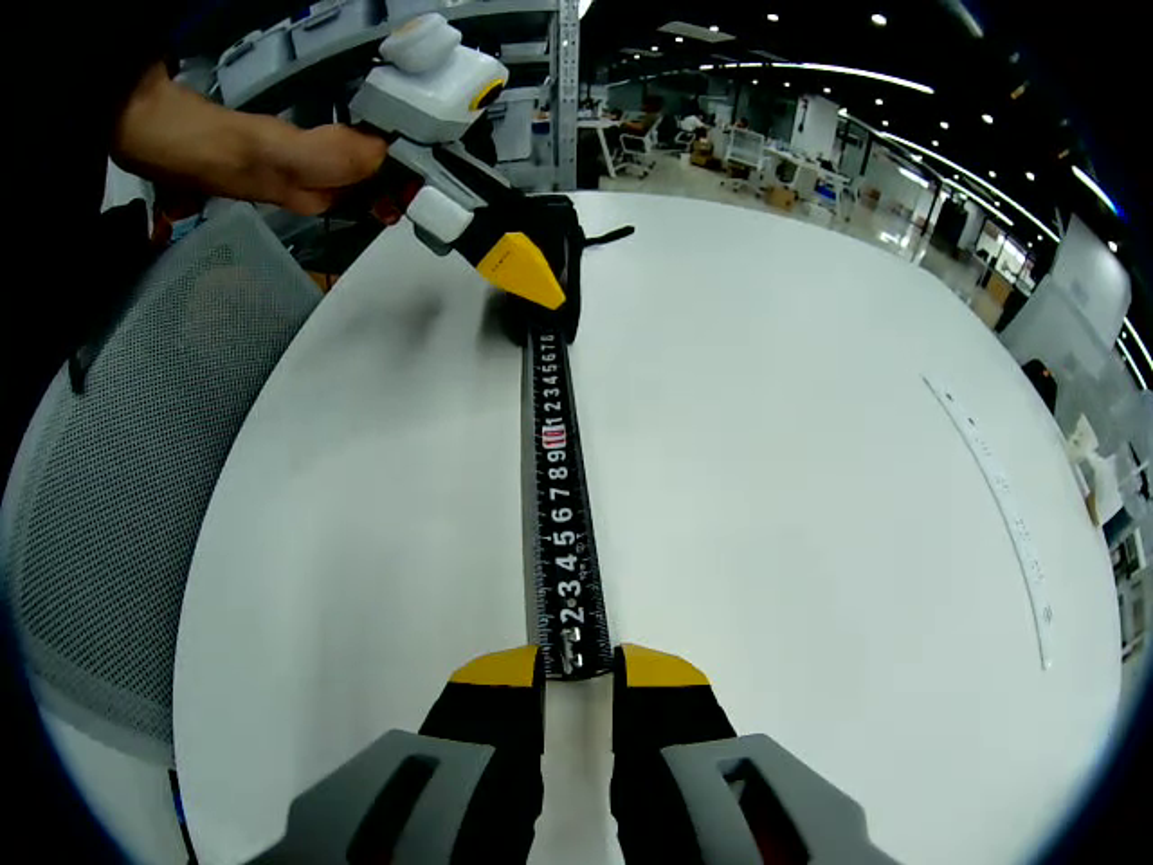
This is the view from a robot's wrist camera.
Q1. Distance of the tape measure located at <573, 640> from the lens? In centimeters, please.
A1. 11.1

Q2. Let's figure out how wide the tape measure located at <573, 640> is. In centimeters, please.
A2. 2.3

